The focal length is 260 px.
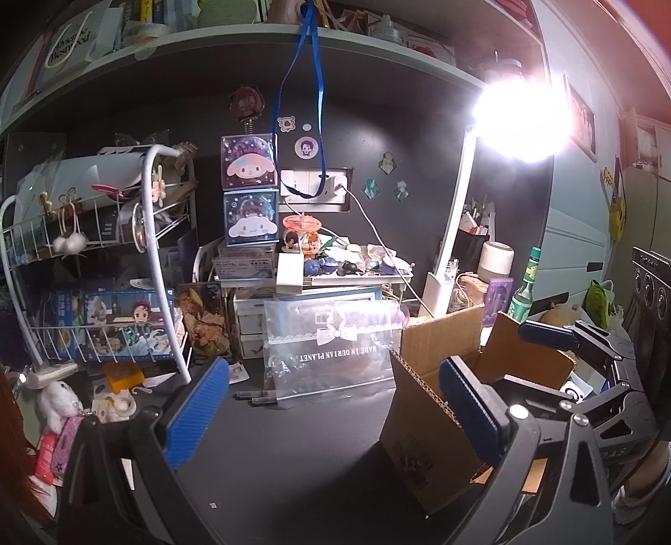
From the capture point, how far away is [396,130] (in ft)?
1.678

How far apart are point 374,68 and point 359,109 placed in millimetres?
176

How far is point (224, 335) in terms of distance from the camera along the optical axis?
41.5 centimetres

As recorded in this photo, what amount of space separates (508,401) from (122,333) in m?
0.461

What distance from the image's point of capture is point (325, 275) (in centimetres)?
43.1

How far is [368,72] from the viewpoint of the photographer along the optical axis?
31.8 cm

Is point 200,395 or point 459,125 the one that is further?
point 459,125

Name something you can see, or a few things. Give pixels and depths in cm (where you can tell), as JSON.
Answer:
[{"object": "white desk lamp", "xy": [441, 268], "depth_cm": 50.7}, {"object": "white wire rack", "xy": [105, 294]}, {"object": "clear zip pouch", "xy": [327, 352]}, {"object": "cluttered shelf", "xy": [348, 268], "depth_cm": 43.6}]

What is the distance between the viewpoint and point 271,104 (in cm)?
42.1

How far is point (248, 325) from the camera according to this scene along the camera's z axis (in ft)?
1.367

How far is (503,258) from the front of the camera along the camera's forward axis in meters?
0.530

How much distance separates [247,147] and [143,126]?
0.952 ft

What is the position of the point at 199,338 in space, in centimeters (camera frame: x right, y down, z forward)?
(-23.8, 9.8, 40.3)

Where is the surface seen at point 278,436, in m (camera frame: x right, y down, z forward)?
(-0.076, 0.209, 0.301)

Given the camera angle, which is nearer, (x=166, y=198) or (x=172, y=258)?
(x=166, y=198)

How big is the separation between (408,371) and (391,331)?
0.752 ft

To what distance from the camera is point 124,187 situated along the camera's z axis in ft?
0.691

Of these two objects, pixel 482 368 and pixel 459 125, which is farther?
pixel 459 125
